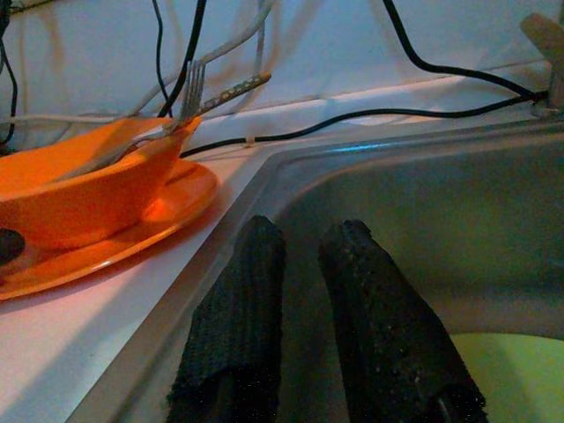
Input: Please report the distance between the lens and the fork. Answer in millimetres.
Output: Somewhere near 223 mm.
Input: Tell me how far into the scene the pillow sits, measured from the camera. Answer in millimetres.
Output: I can't answer that: there isn't a pillow in the photo.
